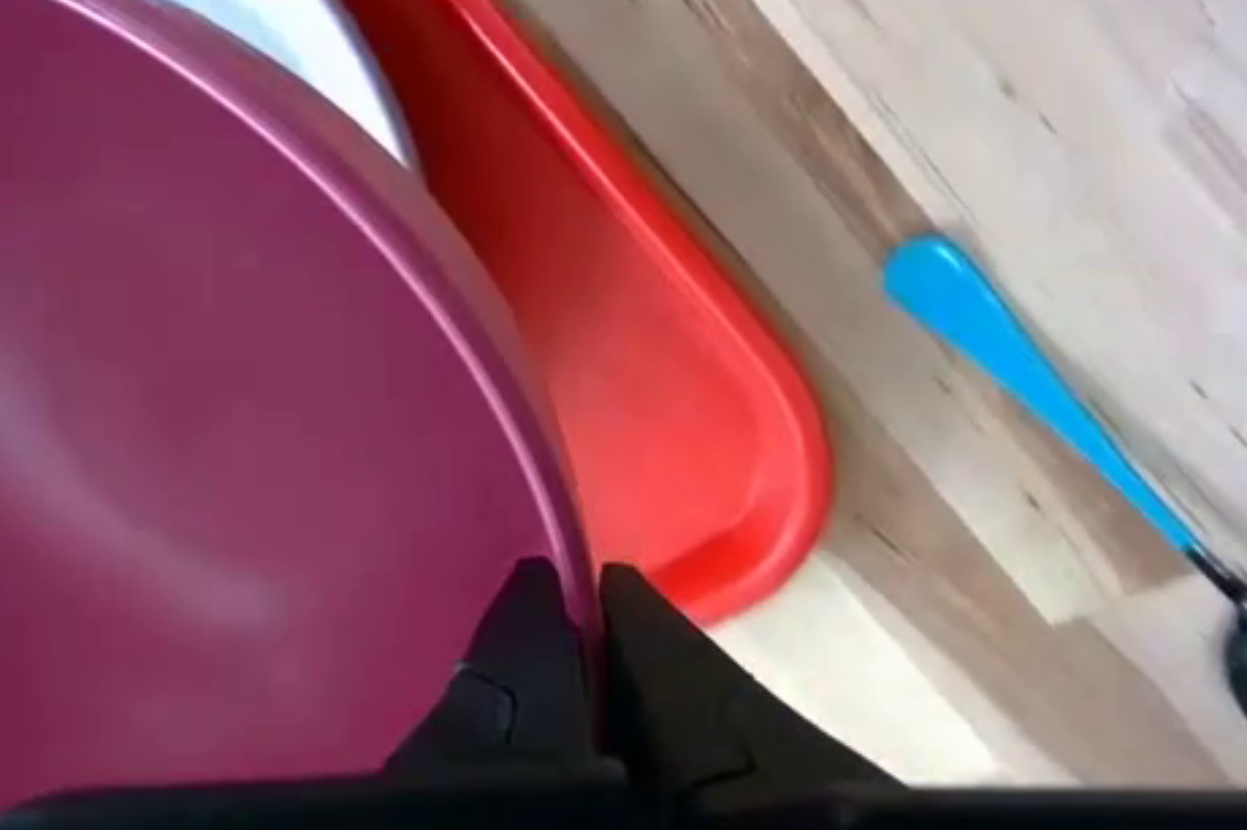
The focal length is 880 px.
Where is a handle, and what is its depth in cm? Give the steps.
Position in the image: (933, 278)
Endpoints: (900, 246), (1197, 544)
Size in pixels = √((1197 − 900)² + (544 − 246)²) = 421 px
Actual size ≈ 11.5 cm
Distance = focal length × actual size / size in pixels = 880 × 11.5 / 421 = 24.0 cm
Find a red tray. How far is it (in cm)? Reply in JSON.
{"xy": [681, 397], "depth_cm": 27.4}
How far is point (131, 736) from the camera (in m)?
0.150
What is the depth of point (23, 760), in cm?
14.8
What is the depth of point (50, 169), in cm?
12.0
